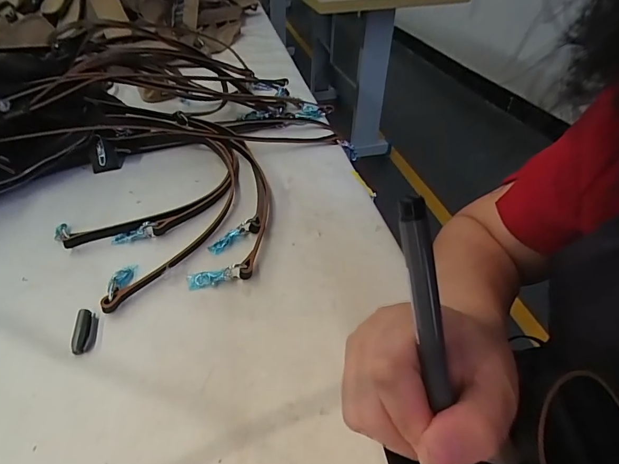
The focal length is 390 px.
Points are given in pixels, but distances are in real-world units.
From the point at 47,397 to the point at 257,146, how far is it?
0.38 metres

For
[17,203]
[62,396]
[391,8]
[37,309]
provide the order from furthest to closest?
[391,8] → [17,203] → [37,309] → [62,396]

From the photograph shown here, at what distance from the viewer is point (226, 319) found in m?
0.33

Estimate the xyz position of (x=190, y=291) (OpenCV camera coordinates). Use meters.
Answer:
(-0.110, 0.055, 0.350)

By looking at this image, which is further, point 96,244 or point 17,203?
point 17,203

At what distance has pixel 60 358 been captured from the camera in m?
0.29

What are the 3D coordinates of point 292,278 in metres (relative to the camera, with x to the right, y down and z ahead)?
(-0.016, 0.043, 0.364)

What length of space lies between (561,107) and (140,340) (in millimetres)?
2492

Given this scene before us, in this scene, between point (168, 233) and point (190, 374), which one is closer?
point (190, 374)

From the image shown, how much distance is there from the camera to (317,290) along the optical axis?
35.6 centimetres

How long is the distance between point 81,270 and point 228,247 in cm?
14.7

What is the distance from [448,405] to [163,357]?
0.22 meters

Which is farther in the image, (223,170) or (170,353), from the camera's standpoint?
(223,170)

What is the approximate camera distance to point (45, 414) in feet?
0.85

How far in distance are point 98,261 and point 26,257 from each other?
0.257 feet

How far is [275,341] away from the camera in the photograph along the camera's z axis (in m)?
0.31

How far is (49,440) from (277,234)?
0.26m

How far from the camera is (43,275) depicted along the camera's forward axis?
1.177ft

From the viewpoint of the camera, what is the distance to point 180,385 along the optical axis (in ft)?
0.91

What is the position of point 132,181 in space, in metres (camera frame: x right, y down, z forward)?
(-0.227, -0.064, 0.480)

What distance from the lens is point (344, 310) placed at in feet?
1.12

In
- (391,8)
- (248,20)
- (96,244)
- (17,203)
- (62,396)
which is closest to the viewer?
(62,396)

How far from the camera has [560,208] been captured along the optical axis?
288 millimetres
